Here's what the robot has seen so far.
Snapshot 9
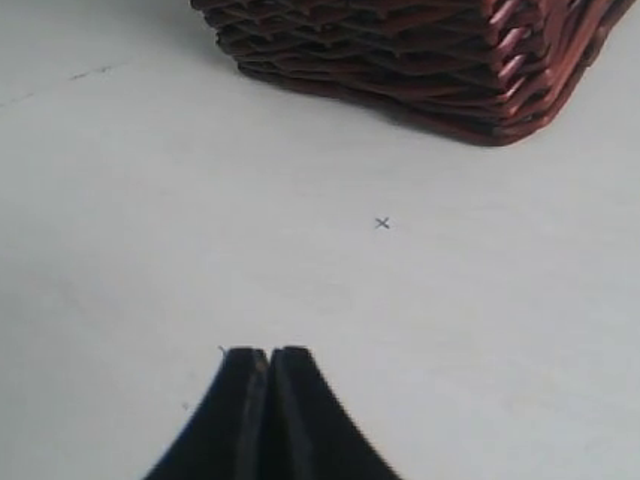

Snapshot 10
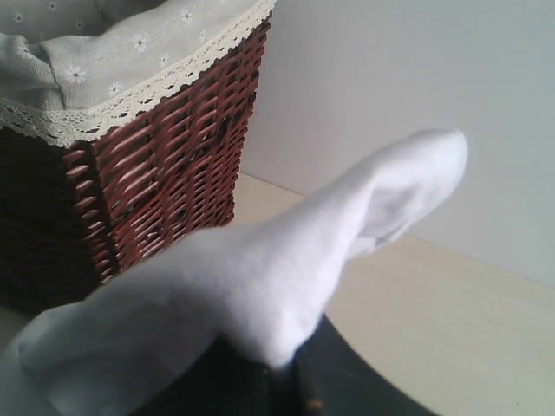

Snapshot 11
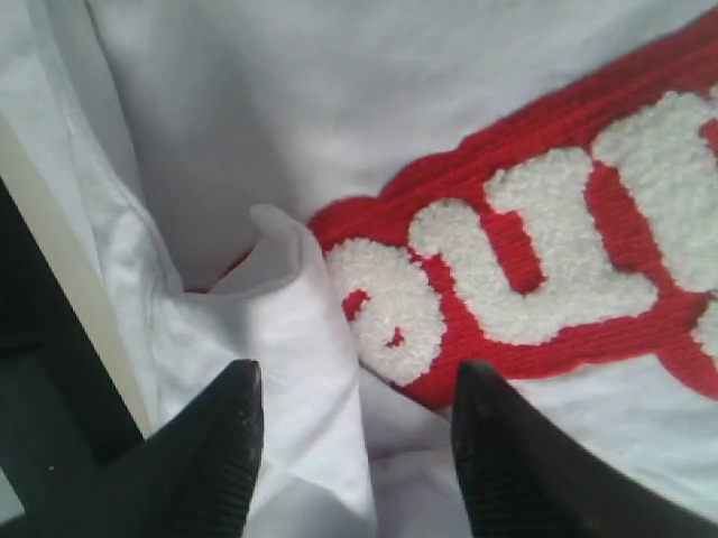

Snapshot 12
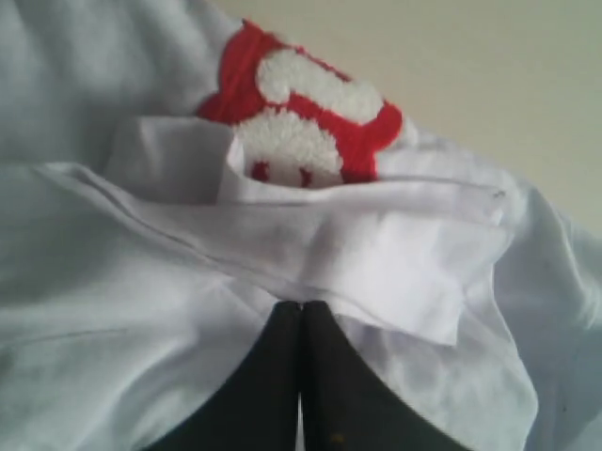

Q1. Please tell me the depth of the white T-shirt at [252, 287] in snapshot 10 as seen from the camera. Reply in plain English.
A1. Looks like 9.3 cm.

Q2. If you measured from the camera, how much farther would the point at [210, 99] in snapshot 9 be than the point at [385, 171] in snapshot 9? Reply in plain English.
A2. The point at [210, 99] in snapshot 9 sits 8.8 cm further back.

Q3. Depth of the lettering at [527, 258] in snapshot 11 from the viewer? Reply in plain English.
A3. Approximately 14.7 cm.

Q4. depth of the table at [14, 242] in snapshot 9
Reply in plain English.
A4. 50.0 cm from the camera.

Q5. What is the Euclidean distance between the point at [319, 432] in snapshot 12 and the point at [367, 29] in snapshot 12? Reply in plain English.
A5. I'd say 19.3 cm.

